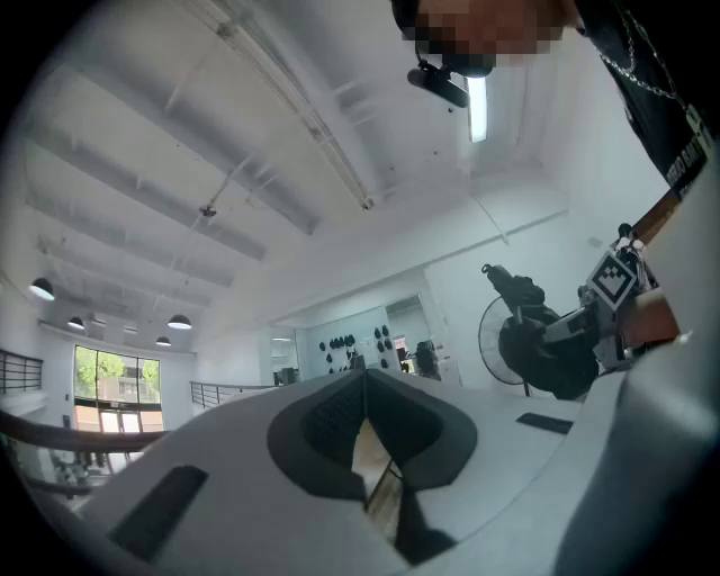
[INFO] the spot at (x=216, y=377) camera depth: 3.48 m
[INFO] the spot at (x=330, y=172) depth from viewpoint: 2.01 m
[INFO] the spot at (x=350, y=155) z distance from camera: 1.69 m
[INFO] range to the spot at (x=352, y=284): 2.25 m
